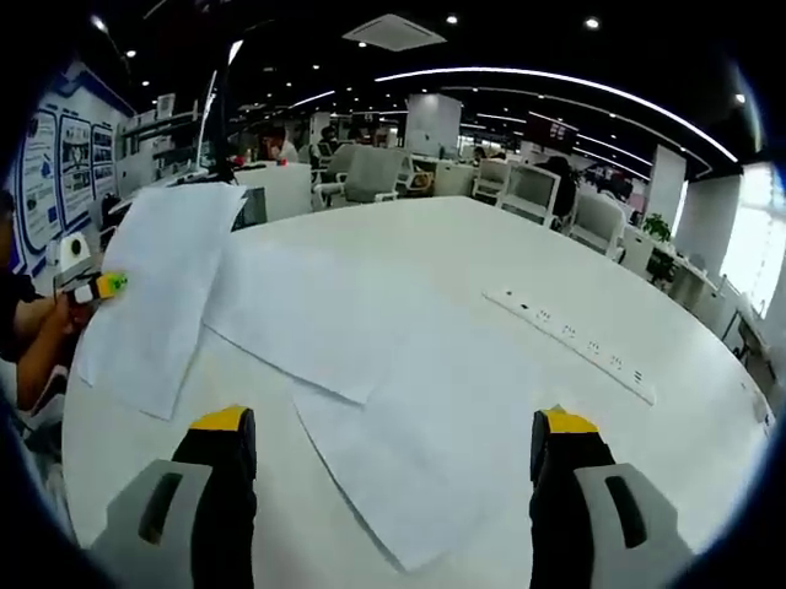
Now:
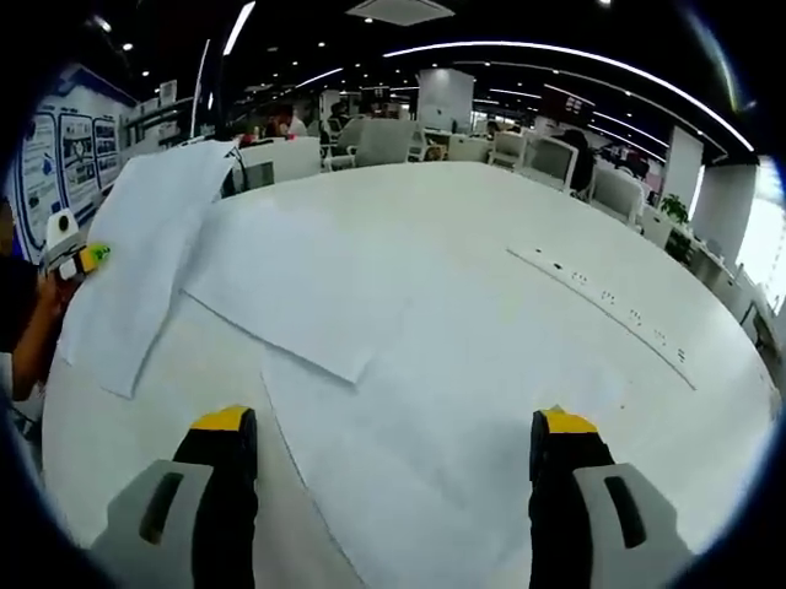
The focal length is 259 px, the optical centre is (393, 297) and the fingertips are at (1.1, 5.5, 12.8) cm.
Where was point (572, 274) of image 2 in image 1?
[538, 312]
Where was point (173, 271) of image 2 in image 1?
[199, 308]
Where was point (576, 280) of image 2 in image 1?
[540, 317]
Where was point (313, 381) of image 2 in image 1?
[333, 405]
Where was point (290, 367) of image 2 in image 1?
[311, 395]
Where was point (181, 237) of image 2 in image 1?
[201, 276]
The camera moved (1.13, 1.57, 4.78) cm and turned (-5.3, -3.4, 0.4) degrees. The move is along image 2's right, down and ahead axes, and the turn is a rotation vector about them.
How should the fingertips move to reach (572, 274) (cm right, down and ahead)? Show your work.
In image 1: (538, 312)
Lens distortion: too large to triangulate
Estimated depth ≈ 24.0 cm
Right of the camera ≈ 20.2 cm
Down from the camera ≈ -2.6 cm
From the fingertips = (right, down, depth) - fingertips = (20.2, -2.6, 24.0) - (1.1, 5.5, 12.8) = (19.1, -8.1, 11.2) cm
Between the fingers? no
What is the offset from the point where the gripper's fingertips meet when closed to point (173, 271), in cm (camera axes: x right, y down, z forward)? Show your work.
In image 1: (199, 308)
Lens distortion: too large to triangulate
Estimated depth ≈ 17.2 cm
Right of the camera ≈ -20.1 cm
Down from the camera ≈ -2.4 cm
From the fingertips = (right, down, depth) - fingertips = (-20.1, -2.4, 17.2) - (1.1, 5.5, 12.8) = (-21.2, -7.9, 4.4) cm
Between the fingers? no
